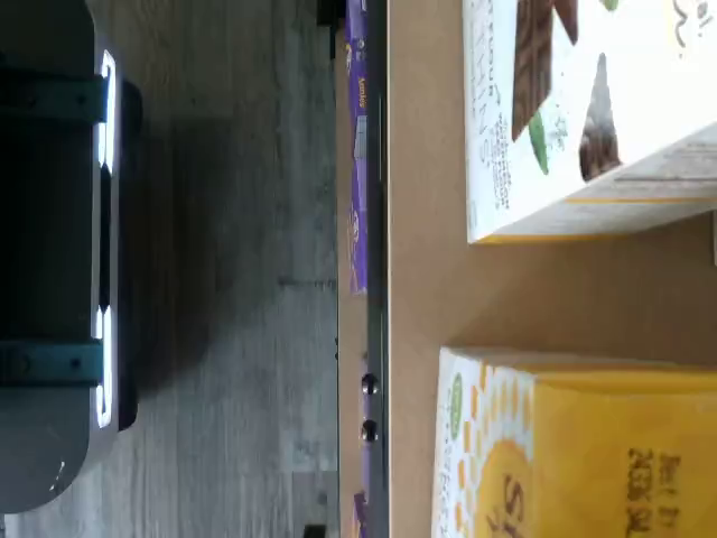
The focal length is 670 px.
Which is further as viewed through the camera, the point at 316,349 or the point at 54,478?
the point at 316,349

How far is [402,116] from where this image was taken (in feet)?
0.826

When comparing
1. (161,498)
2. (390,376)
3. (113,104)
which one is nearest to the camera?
(390,376)

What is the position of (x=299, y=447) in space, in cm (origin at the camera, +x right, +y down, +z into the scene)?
(-9.7, 23.5, 95.4)

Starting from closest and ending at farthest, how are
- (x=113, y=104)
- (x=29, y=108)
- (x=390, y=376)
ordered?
(x=390, y=376) < (x=29, y=108) < (x=113, y=104)

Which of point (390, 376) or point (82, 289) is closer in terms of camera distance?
point (390, 376)

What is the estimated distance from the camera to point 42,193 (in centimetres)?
63.0

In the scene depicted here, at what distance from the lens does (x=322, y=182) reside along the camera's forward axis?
3.231 ft

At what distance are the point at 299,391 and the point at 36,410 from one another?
0.401m

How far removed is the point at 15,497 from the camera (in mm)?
610

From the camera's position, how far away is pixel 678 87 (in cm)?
10.1

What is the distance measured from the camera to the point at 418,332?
0.810ft

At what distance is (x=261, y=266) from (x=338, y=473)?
12.15 inches

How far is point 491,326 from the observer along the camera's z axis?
24.9cm

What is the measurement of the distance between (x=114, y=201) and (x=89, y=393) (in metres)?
0.200

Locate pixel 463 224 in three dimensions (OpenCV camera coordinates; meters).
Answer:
(0.035, -0.021, 0.251)

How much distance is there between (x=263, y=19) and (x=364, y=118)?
1.220ft

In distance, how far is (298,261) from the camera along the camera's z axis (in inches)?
38.37

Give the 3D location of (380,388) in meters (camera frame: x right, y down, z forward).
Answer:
(0.005, 0.045, 0.285)

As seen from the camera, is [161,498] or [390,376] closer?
[390,376]

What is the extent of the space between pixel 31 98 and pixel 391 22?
0.471 metres

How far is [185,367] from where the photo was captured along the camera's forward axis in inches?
37.46

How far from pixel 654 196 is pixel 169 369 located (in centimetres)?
87.8
